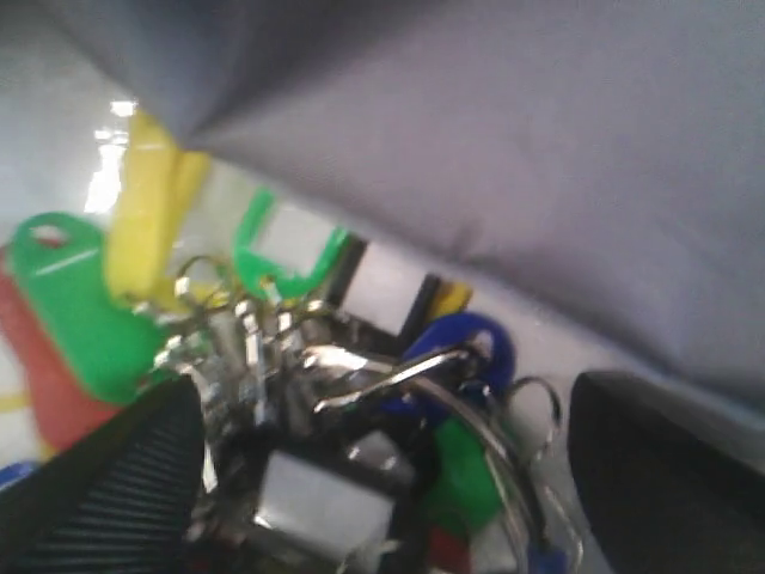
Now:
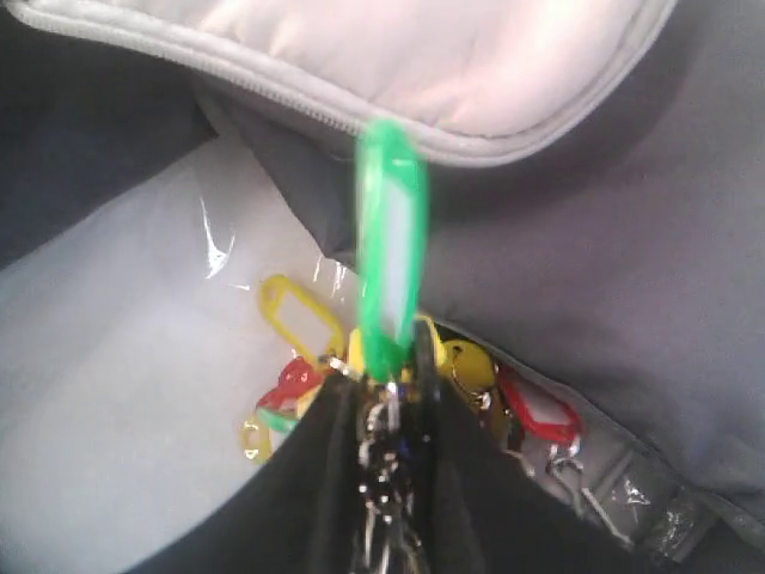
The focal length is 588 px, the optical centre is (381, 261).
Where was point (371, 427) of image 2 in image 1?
moved
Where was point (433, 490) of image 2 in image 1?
on the gripper
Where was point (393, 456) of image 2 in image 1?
moved
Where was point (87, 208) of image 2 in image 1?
out of view
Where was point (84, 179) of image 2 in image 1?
out of view
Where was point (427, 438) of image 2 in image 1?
on the gripper
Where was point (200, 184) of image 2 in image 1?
out of view
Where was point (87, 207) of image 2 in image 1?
out of view
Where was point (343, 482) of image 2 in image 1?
on the gripper
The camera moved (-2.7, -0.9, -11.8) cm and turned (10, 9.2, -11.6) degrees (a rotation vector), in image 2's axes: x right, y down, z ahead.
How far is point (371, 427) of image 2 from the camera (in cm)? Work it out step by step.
Match in image 1: it moved, so can't triangulate
Depth by eye ≈ 10.0 cm
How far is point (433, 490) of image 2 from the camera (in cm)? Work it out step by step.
Match in image 1: it moves with the camera, so can't triangulate
Depth by eye ≈ 9.2 cm
